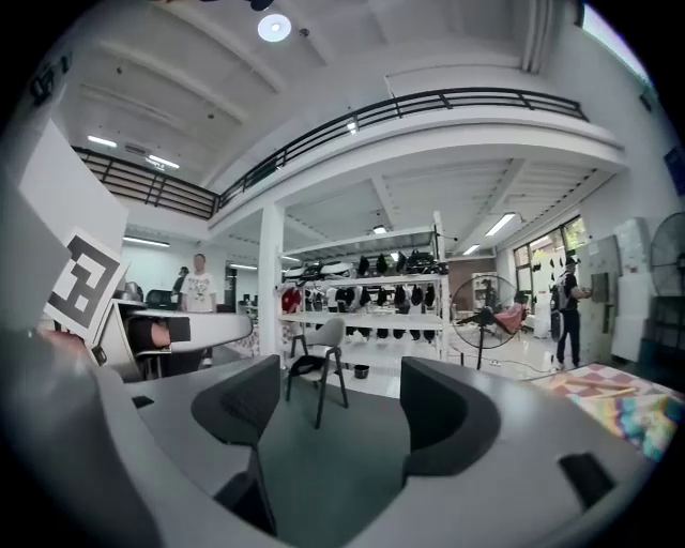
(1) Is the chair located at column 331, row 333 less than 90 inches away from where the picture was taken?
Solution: Yes
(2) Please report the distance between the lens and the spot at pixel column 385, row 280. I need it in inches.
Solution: 56.0
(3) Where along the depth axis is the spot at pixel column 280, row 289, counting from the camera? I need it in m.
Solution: 1.977
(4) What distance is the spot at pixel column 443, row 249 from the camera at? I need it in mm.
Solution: 1194
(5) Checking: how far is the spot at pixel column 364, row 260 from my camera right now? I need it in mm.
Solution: 2126
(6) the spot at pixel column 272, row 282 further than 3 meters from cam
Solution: No
